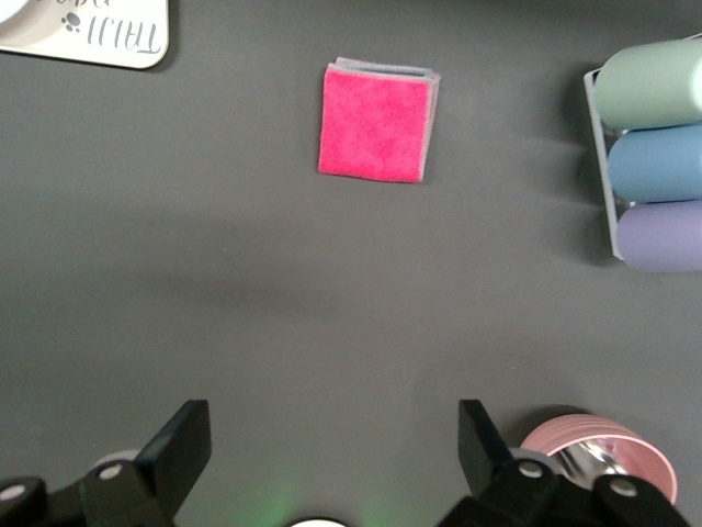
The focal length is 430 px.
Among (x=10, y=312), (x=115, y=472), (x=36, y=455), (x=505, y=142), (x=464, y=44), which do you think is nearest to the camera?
(x=115, y=472)

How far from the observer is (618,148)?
42.9 cm

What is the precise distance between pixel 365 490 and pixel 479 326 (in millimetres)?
304

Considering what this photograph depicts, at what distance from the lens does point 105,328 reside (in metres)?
0.565

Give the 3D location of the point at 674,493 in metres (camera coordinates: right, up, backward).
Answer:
(0.395, -0.283, -0.522)

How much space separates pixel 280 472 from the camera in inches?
24.53

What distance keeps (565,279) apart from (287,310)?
1.160 ft

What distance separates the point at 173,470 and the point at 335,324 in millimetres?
432

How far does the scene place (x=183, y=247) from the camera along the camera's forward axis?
1.739 ft

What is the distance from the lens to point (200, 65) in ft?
1.533

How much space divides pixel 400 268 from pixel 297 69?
0.847ft

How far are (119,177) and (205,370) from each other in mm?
272

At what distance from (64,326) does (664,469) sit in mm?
788

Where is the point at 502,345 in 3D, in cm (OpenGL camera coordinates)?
(19.5, -10.6, -55.7)

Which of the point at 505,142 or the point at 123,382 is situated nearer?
the point at 505,142

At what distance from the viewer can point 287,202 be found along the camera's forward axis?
0.510m

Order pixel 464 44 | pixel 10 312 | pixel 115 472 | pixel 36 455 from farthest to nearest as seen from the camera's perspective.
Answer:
pixel 36 455
pixel 10 312
pixel 464 44
pixel 115 472

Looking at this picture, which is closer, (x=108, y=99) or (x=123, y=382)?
(x=108, y=99)

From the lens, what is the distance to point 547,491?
0.097 meters

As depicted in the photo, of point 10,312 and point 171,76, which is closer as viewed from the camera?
point 171,76

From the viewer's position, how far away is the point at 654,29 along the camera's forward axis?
445 mm

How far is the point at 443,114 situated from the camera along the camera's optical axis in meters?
0.475

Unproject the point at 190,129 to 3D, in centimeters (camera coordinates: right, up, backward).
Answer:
(-19.0, 15.7, -48.7)
